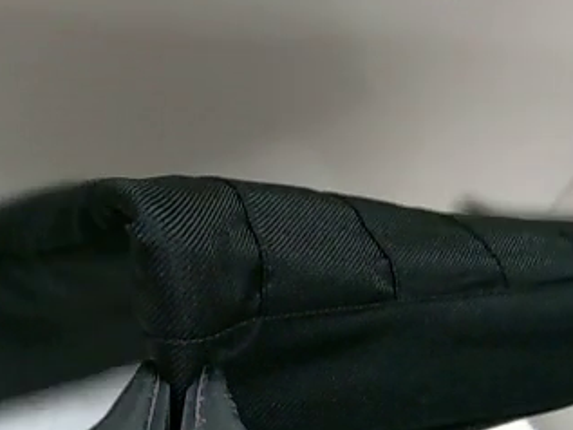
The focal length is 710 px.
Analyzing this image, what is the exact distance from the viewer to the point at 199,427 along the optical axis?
101mm

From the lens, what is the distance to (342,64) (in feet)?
1.690

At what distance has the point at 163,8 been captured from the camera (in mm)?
418

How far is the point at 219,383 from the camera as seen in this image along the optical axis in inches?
4.99

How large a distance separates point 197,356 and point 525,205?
715 millimetres

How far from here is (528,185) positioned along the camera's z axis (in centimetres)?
76.9

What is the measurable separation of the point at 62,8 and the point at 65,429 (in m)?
0.380

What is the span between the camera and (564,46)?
2.038 ft

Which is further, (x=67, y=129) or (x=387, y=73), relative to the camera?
(x=387, y=73)

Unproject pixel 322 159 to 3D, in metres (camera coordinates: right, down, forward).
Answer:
(0.027, -0.043, 0.581)

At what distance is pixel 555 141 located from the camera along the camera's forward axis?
2.381ft

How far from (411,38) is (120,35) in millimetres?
216

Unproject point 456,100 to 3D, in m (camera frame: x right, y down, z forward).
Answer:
(0.136, -0.091, 0.607)

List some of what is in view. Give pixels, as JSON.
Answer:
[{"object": "pinched fabric", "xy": [188, 277]}]

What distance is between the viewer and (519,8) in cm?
56.2

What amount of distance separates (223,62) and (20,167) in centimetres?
14.7

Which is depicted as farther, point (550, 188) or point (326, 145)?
point (550, 188)
